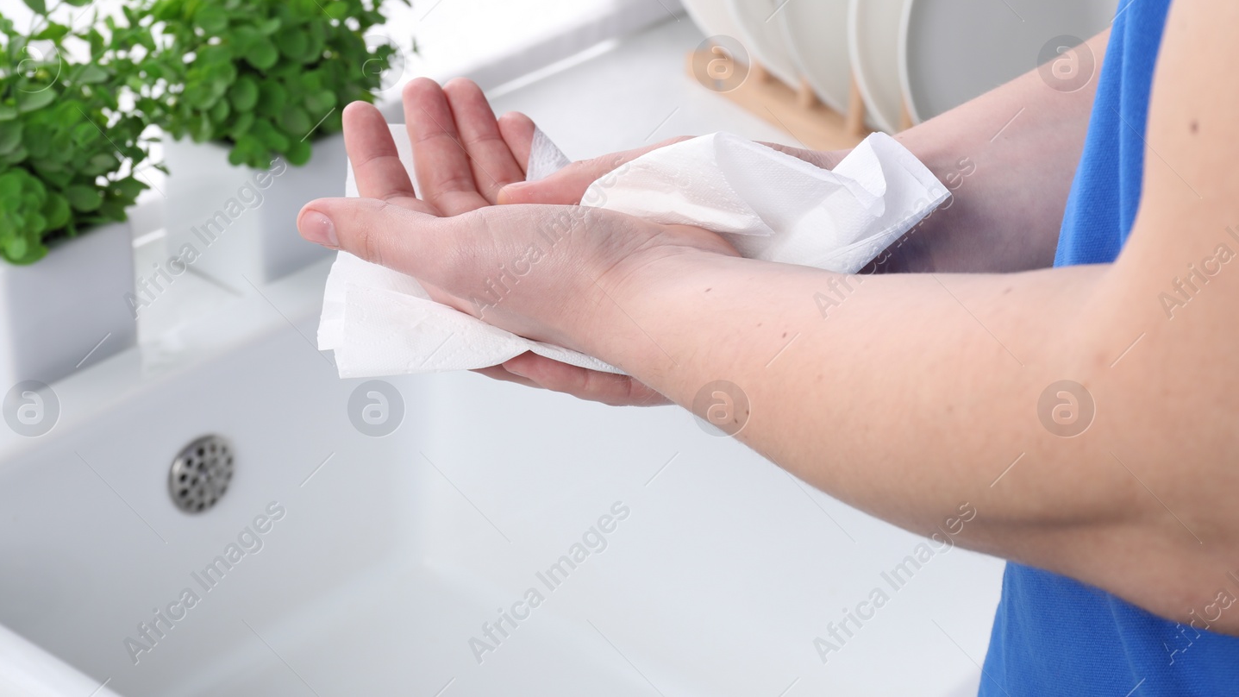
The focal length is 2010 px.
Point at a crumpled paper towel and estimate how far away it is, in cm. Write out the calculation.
Location: (650, 192)
Endpoints: (319, 330), (921, 165)
Span in pixels = sqrt((921 - 319)^2 + (330 - 165)^2) = 624 px
Real span ≈ 23.7 cm
Depth = focal length * real span / span in pixels = 2010 * 23.7 / 624 = 76.3 cm
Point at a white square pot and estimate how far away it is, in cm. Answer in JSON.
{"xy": [20, 310], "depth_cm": 98.1}
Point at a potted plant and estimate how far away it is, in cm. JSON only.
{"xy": [259, 82], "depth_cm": 107.7}
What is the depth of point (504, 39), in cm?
140.2
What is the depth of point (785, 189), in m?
0.766
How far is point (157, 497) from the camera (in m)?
1.029
